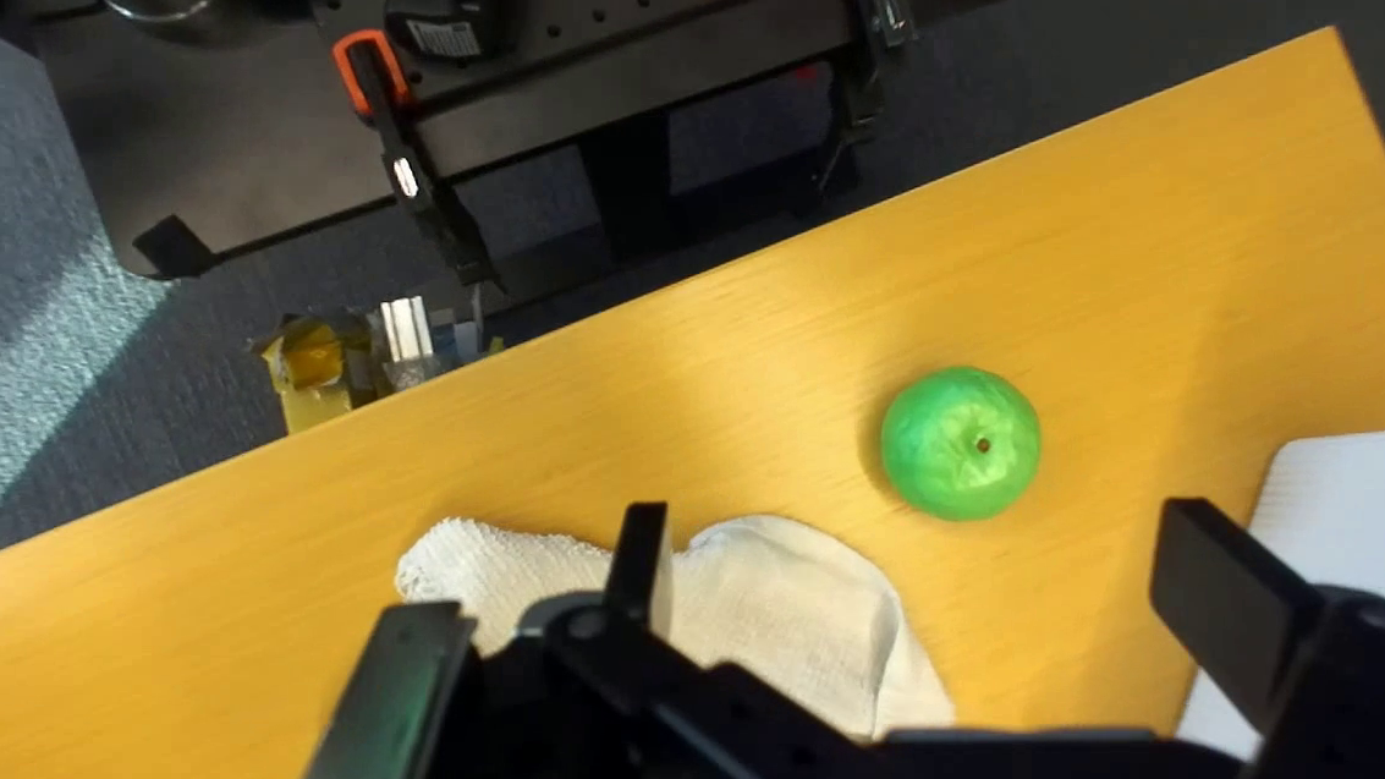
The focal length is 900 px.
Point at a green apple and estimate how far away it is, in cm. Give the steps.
Position in the image: (962, 443)
Edges: (880, 443), (1040, 443)
Size in pixels = 1040 - 880 = 160 px
Physical size ~ 7.8 cm
Depth = focal length * physical size / size in pixels = 900 * 7.8 / 160 = 43.9 cm
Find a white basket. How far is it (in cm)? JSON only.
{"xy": [1383, 489], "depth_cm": 42.5}
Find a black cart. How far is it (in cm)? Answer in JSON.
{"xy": [246, 160], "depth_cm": 47.1}
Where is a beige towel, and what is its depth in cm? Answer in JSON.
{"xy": [782, 613], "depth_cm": 47.0}
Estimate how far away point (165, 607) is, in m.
0.453
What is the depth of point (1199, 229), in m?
0.507
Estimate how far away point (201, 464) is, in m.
1.176
